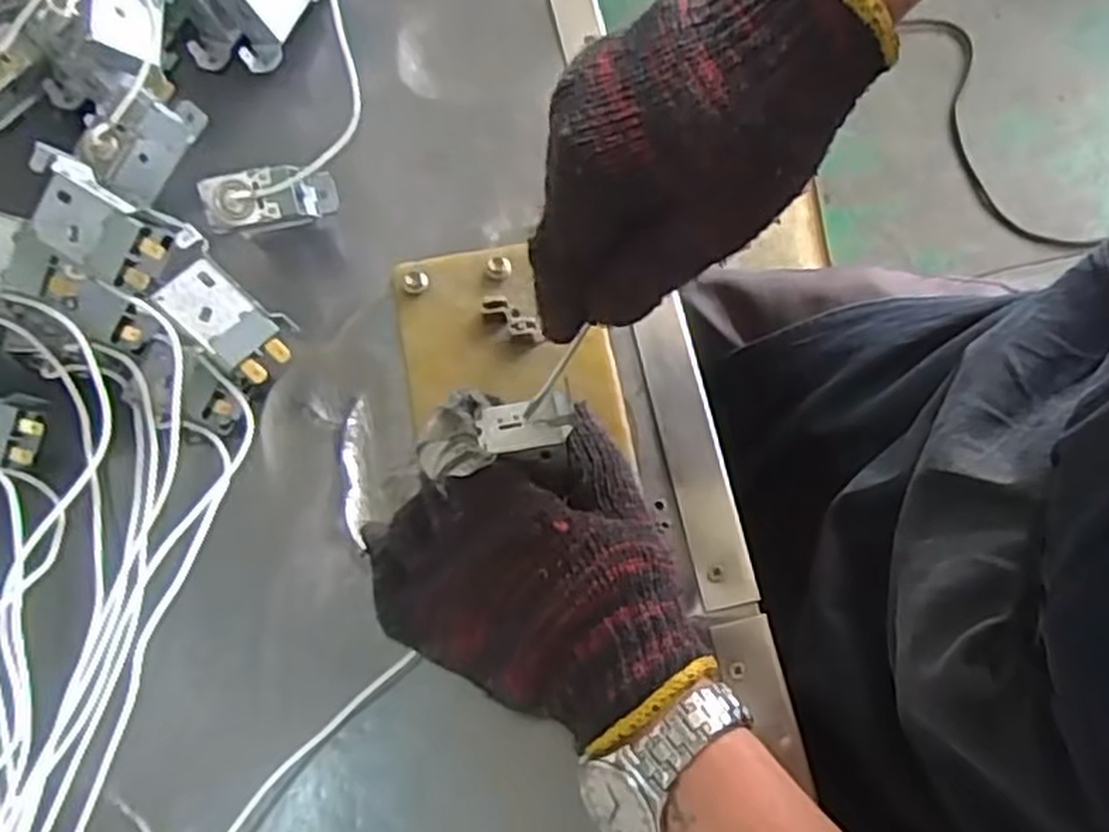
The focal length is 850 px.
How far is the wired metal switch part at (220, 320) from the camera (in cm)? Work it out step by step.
Edge pixels: (175, 274), (277, 372)
Physical size ≈ 6.4 cm
Size in the image = √((277 − 175)² + (372 − 274)²) = 141 px
Distance = focal length × physical size ÷ size in the image = 850 × 6.4 ÷ 141 = 38.6 cm
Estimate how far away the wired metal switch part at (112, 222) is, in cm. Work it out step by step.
Edge pixels: (42, 166), (199, 257)
Physical size ≈ 7.7 cm
Size in the image = √((199 − 42)² + (257 − 166)²) = 181 px
Distance = focal length × physical size ÷ size in the image = 850 × 7.7 ÷ 181 = 36.2 cm
